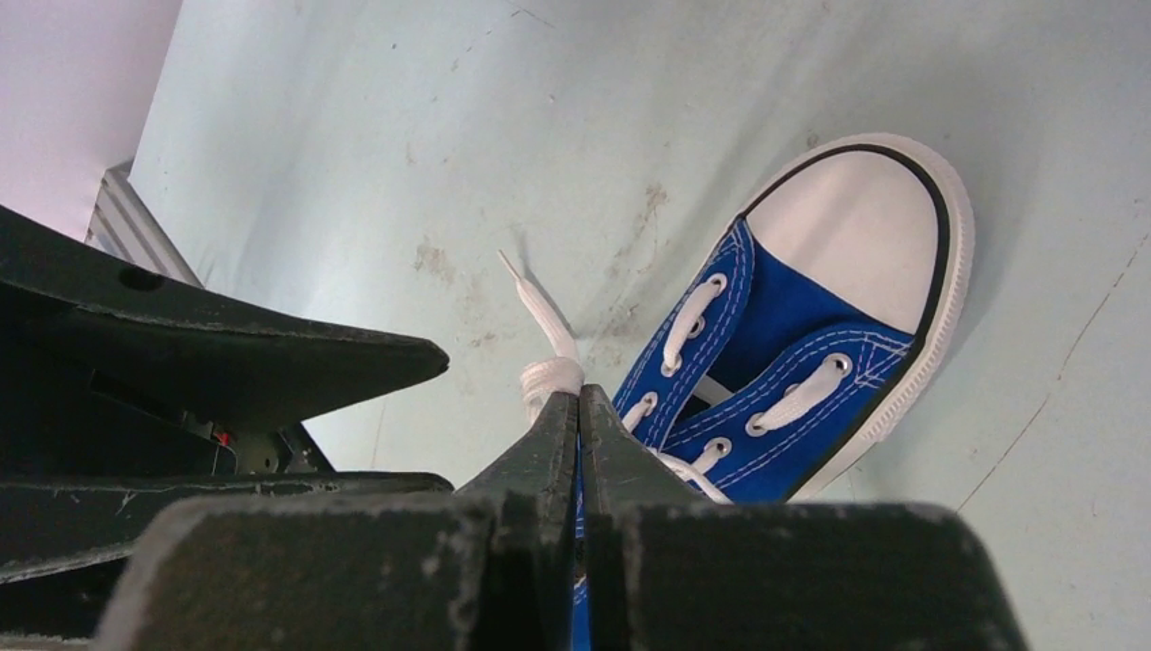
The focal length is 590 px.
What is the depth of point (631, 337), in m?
0.278
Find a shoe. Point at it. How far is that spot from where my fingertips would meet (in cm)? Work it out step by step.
Where the fingertips would meet: pixel (577, 396), depth ≈ 14.9 cm
Shoe: pixel (781, 373), depth ≈ 19.7 cm
Ahead = object depth − fingertip depth = 19.7 − 14.9 = 4.8 cm
Right of the fingertips ≈ 6.8 cm
Down from the fingertips ≈ -0.2 cm
Distance = √(ahead² + right² + down²) = √(4.8² + 6.8² + (-0.2)²) = 8.3 cm
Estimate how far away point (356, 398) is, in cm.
18.4
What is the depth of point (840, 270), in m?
0.194
